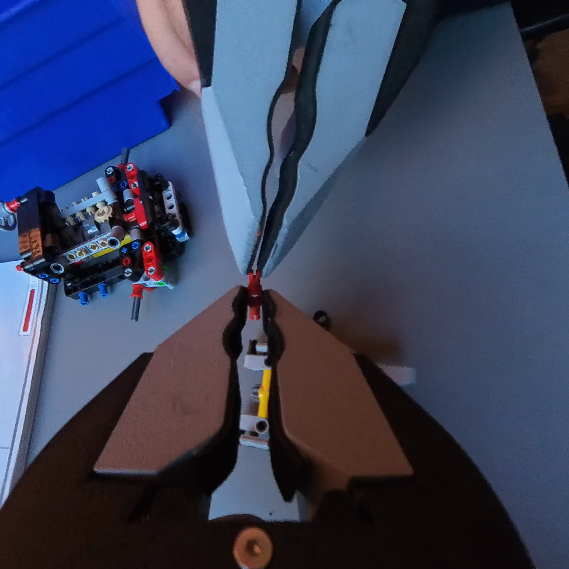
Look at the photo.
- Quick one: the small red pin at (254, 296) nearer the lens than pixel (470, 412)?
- Yes.
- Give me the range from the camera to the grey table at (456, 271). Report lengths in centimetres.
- About 19.2 centimetres from the camera.
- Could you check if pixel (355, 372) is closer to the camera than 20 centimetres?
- Yes.
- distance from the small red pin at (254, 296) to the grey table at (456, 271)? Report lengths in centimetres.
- 12.2 centimetres or so.
